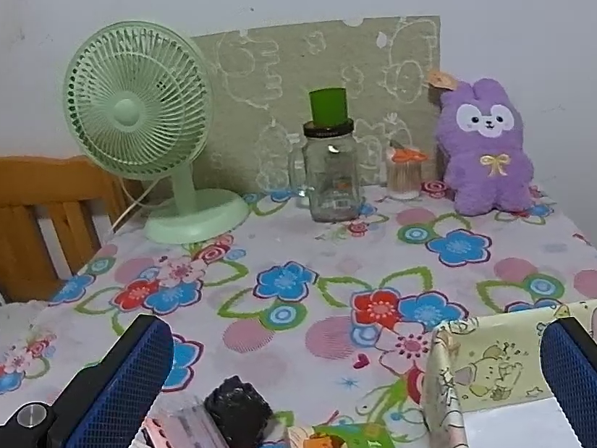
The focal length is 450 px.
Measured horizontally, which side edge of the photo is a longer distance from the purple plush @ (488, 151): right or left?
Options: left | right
left
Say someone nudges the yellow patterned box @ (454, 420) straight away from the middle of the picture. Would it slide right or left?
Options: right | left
right
